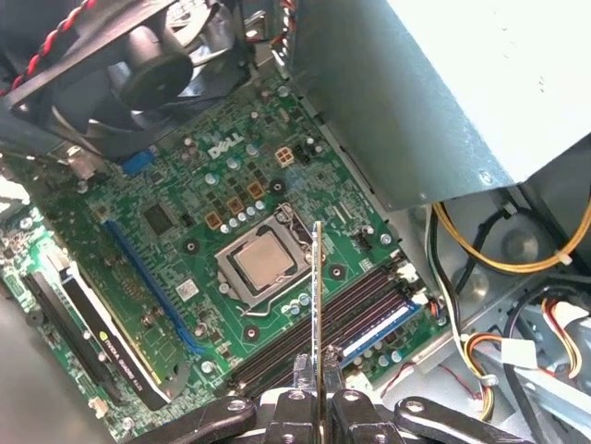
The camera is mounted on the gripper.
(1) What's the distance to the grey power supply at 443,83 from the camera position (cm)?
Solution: around 13.1 cm
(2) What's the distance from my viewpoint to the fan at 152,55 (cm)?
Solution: around 15.0 cm
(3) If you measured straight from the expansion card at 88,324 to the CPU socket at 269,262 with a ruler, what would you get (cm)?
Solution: around 11.7 cm
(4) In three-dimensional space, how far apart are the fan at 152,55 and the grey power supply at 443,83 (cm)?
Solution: around 11.6 cm
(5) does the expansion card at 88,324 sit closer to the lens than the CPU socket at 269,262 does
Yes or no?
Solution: yes
